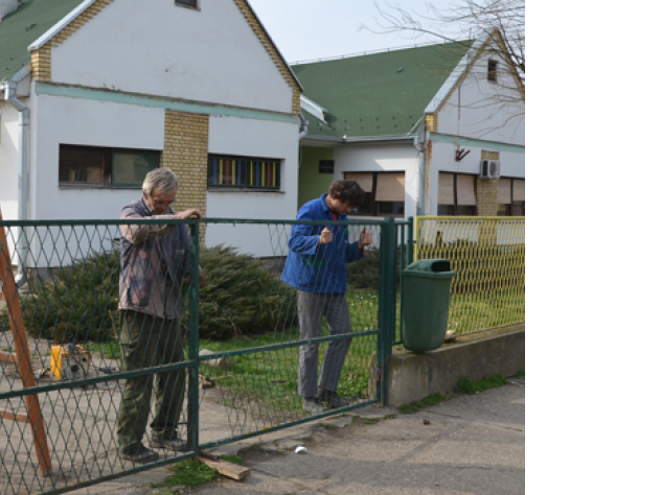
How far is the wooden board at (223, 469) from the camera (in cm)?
468.8
